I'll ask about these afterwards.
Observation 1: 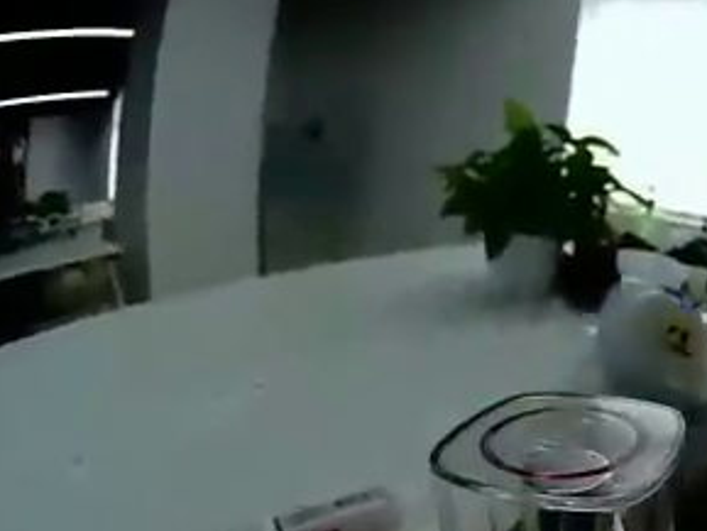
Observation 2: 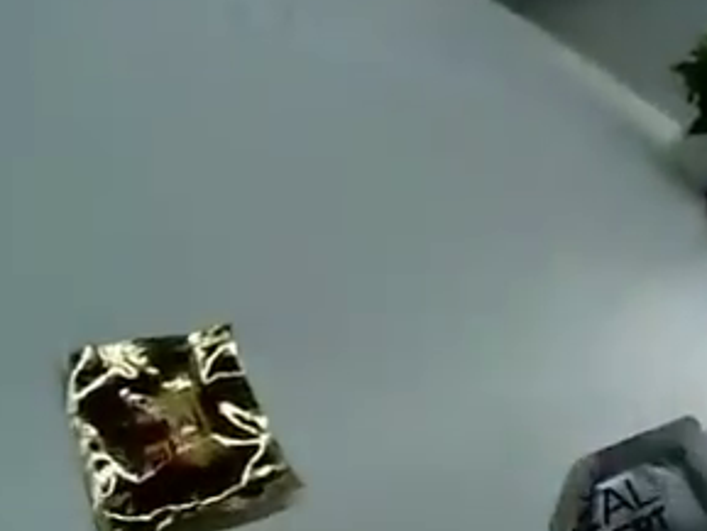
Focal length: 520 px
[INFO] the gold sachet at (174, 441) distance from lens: 0.14 metres
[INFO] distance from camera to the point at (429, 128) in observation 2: 0.37 metres
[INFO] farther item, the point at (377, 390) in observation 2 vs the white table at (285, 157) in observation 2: the white table at (285, 157) in observation 2
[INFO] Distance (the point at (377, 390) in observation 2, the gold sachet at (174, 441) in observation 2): 0.08 metres
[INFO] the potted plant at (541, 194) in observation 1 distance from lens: 0.92 metres
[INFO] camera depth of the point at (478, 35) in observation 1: 2.56 metres
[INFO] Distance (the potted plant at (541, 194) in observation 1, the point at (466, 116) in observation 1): 1.84 metres
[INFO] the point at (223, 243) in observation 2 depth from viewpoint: 0.21 metres
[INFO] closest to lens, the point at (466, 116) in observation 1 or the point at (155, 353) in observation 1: the point at (155, 353) in observation 1
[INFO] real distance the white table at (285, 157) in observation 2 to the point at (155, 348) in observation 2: 0.13 metres
